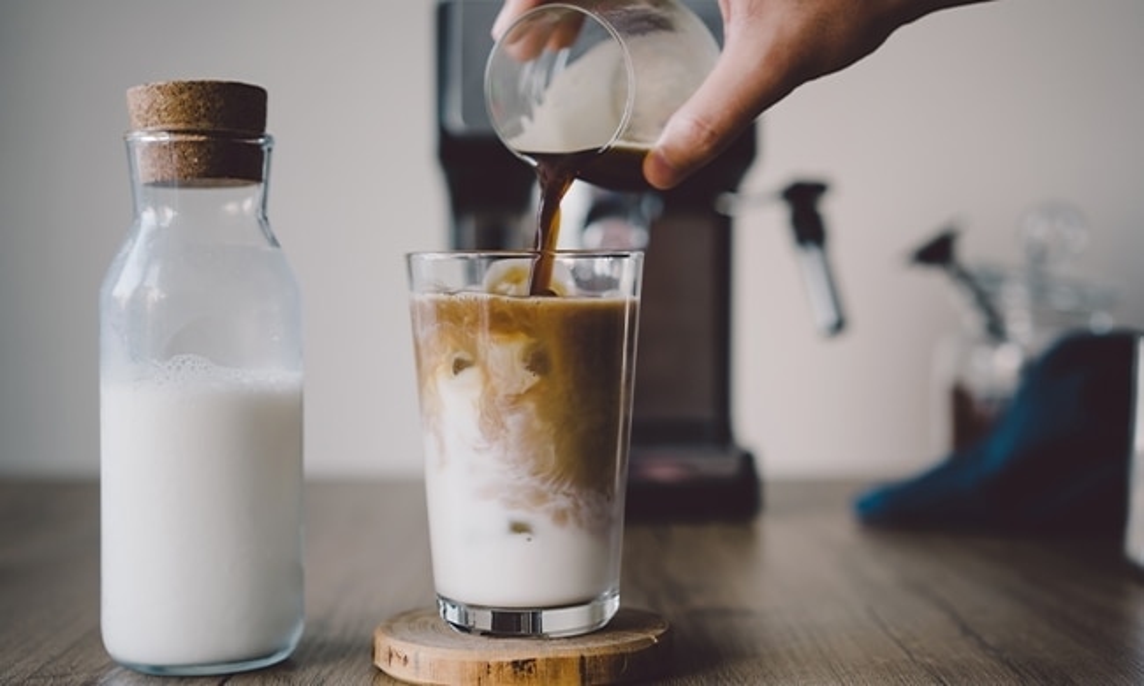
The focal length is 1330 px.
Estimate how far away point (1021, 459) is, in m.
1.312
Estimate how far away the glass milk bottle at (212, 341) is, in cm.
71.4
